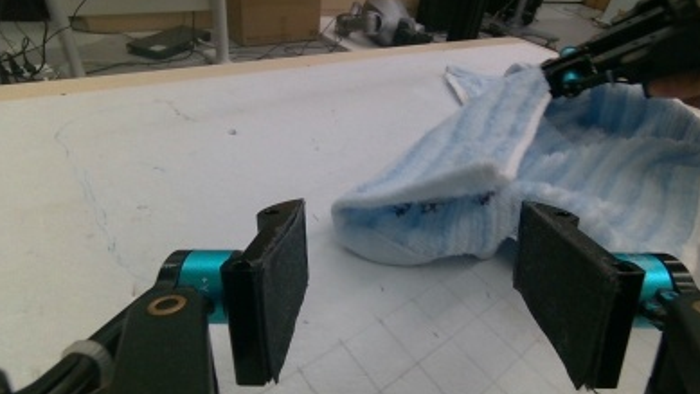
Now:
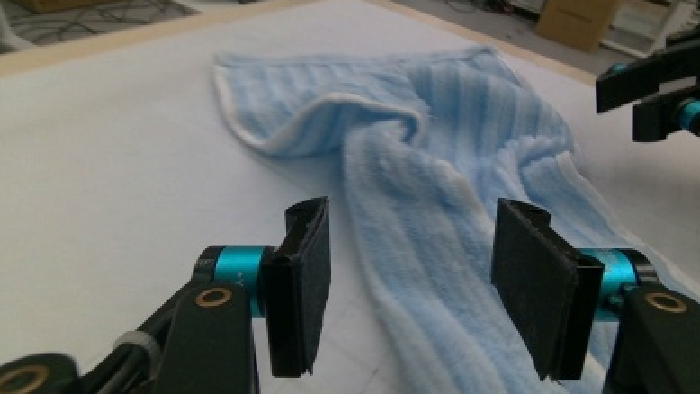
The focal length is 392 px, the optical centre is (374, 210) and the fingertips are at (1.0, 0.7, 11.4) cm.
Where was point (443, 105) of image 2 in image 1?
[609, 114]
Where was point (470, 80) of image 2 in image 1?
[636, 96]
